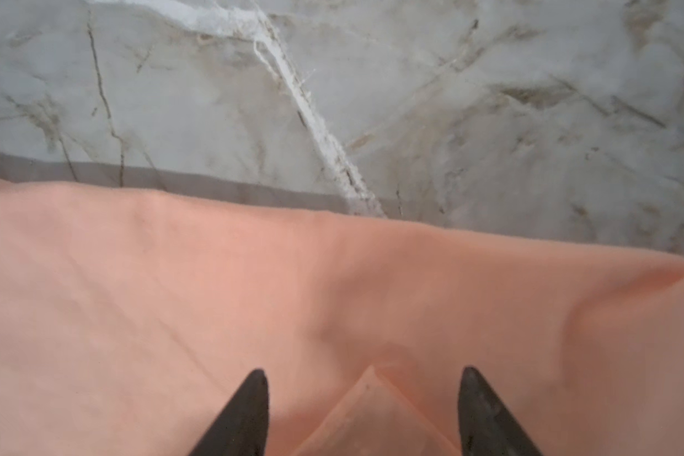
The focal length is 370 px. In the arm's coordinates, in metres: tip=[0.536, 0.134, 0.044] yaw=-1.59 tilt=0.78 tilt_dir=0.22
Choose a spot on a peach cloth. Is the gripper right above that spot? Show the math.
Peach cloth: at (60, 321)
Spot straight below the gripper: (369, 377)
Offset right in the picture ≈ -0.117 m
Offset up in the picture ≈ 0.014 m
Picture right, in the arm's axes = (cos(yaw), sin(yaw)) = (cos(-1.59), sin(-1.59)) = (-0.019, -1.000)
Picture up, in the arm's axes = (-sin(yaw), cos(yaw)) = (1.000, -0.019)
Move = offset right × picture right + offset up × picture up = -0.117 × (-0.019, -1.000) + 0.014 × (1.000, -0.019) = (0.016, 0.117) m
Target = tip + move = (0.536, 0.134) + (0.016, 0.117) = (0.552, 0.251) m
Length of the move = √(0.016² + 0.117²) = 0.118 m
Lined up (within 0.02 m)? 0.118 ≥ 0.02, so no
